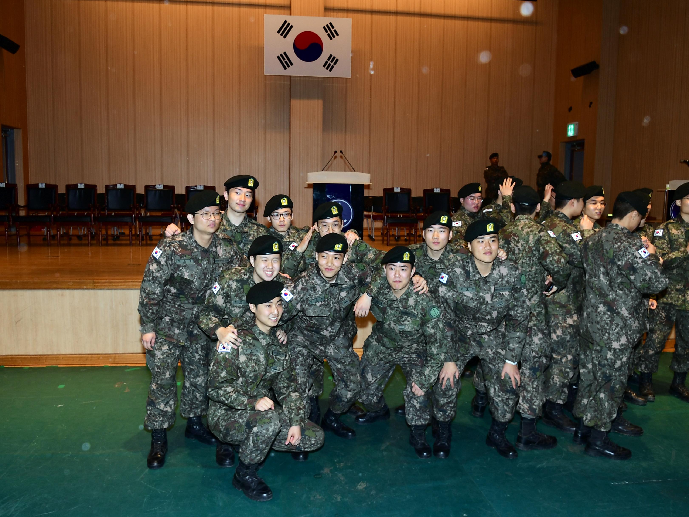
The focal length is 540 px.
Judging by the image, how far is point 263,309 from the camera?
2980 mm

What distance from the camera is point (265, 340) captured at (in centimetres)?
306

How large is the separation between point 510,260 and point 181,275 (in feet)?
7.25

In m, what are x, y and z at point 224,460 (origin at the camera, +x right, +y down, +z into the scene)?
(-0.75, 1.25, 3.33)

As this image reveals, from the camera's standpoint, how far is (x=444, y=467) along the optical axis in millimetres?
3338

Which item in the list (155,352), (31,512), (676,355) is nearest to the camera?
(31,512)

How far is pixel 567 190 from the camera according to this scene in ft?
13.1

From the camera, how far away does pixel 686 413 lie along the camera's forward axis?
13.8 feet

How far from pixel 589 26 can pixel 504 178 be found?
469cm

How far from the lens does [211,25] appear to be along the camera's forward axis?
12.2 meters

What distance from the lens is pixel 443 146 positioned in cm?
1329

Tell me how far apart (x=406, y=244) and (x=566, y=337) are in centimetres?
560

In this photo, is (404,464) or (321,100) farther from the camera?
(321,100)

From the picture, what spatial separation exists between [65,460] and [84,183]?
863 centimetres

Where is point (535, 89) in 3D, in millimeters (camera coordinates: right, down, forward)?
(4754, -4224, 13542)

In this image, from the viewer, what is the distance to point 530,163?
13713 mm

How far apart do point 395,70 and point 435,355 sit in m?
10.8

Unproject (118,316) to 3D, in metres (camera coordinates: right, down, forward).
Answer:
(-2.22, 0.57, 5.26)

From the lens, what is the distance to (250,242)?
4134 millimetres

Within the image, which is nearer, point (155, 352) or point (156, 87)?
point (155, 352)

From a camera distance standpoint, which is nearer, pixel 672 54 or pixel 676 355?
pixel 676 355

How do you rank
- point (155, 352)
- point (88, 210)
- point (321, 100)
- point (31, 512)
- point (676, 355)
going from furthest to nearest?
point (321, 100)
point (88, 210)
point (676, 355)
point (155, 352)
point (31, 512)

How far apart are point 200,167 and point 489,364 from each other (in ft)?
34.1
